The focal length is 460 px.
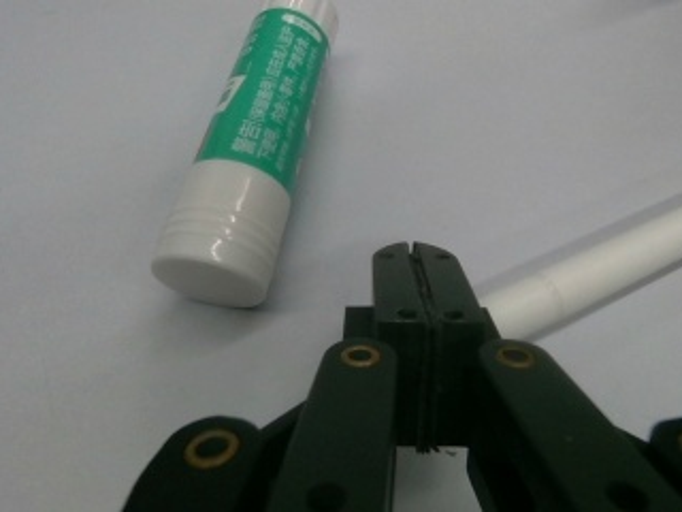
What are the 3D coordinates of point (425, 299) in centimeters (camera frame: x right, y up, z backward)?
(1.5, -0.8, -8.4)

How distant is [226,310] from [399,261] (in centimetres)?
4.8

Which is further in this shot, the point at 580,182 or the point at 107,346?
the point at 580,182

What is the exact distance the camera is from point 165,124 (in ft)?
0.473

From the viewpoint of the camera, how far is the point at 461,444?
75 mm

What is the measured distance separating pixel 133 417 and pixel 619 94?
0.584ft

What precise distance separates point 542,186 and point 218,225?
0.096 m

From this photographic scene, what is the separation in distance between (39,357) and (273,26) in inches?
4.06

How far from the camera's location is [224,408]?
0.348 ft

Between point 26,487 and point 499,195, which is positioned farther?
point 499,195

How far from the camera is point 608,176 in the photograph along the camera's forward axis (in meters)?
0.139

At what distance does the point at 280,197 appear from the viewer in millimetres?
110

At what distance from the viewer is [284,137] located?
0.377ft

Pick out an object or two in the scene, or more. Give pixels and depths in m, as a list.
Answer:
- white stick (659, 240): 0.118 m

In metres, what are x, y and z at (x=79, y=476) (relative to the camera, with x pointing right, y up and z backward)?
(-0.055, -0.046, -0.099)

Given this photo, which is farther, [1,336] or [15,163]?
[15,163]

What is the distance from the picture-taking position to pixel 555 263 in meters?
0.117

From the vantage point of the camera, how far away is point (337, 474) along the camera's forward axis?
0.049 meters
